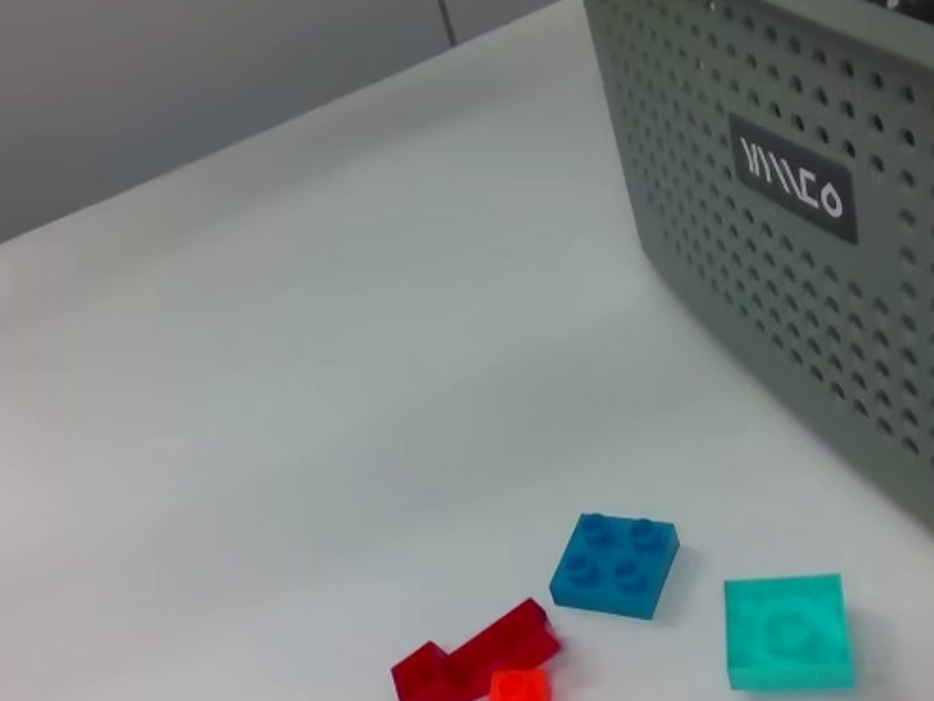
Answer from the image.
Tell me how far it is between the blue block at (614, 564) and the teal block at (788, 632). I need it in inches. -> Roughly 2.2 inches.
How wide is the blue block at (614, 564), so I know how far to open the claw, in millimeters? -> I'd say 32 millimeters.
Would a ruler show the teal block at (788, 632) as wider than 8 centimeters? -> no
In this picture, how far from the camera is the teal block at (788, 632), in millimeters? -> It's roughly 310 millimeters from the lens.
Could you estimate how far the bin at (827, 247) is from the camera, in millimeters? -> Approximately 301 millimeters.
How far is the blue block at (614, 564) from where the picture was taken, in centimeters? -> It's 34.4 centimeters away.
